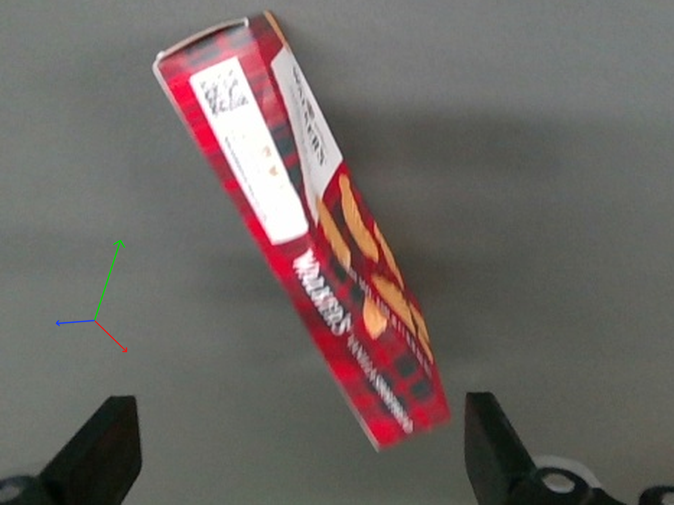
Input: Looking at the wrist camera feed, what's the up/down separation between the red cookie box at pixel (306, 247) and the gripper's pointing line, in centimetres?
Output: Up: 2.8 cm.
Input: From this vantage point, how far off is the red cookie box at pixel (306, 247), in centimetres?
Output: Approx. 23.3 cm.
